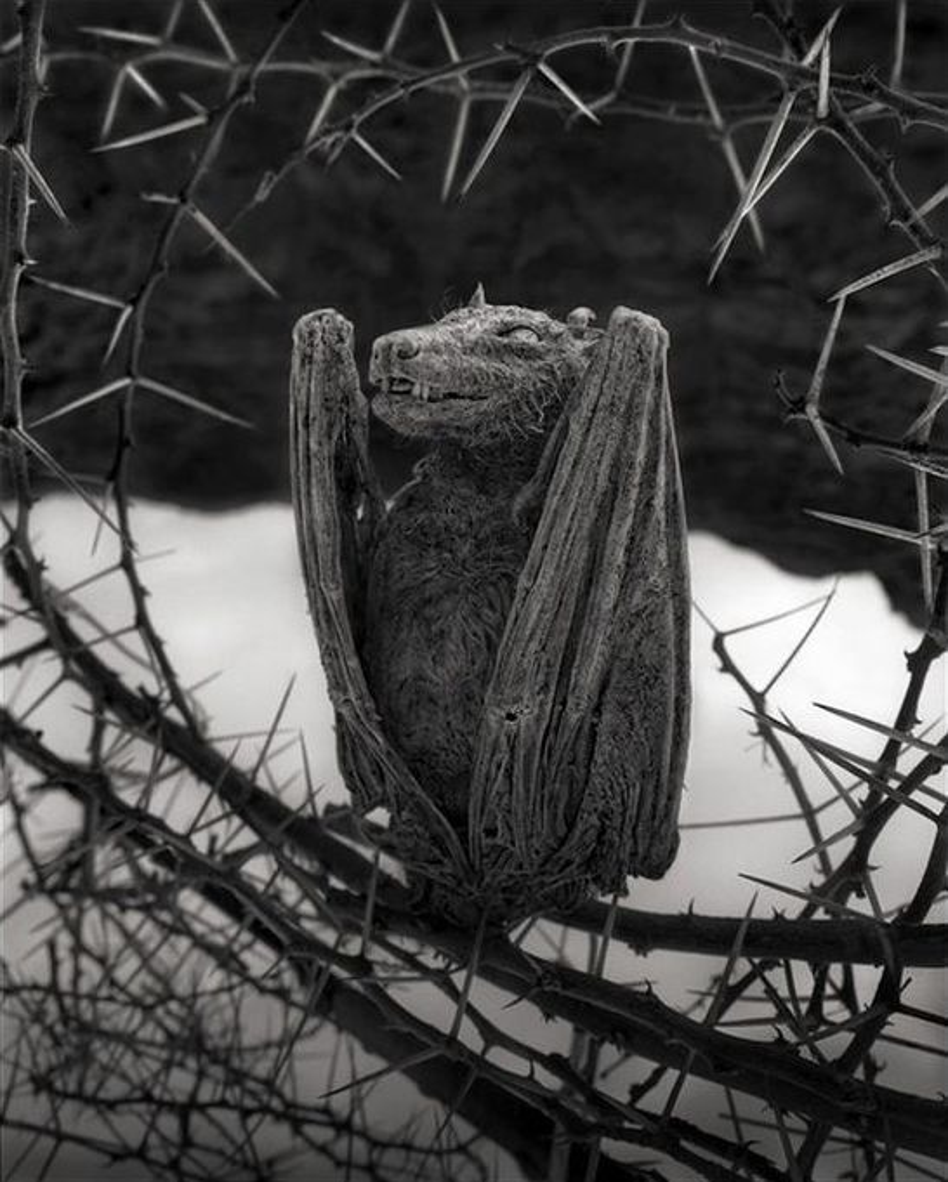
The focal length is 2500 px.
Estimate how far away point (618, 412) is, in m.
0.540
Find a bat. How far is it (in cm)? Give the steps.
Location: (504, 599)
Opposite edges: (473, 297), (540, 906)
Span in the image = √((540 - 473)² + (906 - 297)²) = 613 px
Actual span ≈ 14.0 cm
Distance from the camera = focal length · actual span / span in the image = 2500 · 14.0 / 613 = 57.1 cm
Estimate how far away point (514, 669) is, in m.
0.555
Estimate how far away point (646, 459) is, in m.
0.547
